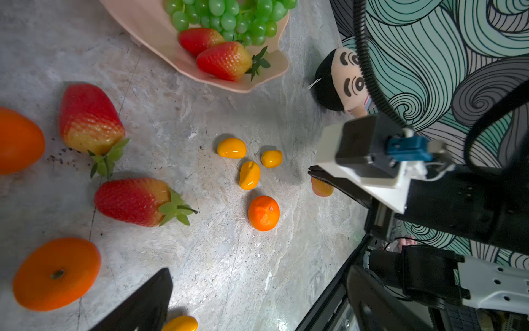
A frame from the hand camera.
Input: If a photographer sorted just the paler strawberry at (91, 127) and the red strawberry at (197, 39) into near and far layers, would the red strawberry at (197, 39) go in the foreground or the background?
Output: the background
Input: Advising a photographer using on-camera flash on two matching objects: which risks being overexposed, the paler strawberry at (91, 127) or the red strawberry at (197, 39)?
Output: the paler strawberry
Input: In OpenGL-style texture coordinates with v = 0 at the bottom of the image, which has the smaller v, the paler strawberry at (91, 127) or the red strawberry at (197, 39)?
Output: the paler strawberry
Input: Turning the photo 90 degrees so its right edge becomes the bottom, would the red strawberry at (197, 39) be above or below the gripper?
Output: above
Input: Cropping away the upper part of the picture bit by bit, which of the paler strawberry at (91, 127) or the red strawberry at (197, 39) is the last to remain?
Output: the paler strawberry
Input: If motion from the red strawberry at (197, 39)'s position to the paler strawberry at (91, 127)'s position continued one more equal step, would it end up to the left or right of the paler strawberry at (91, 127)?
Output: left
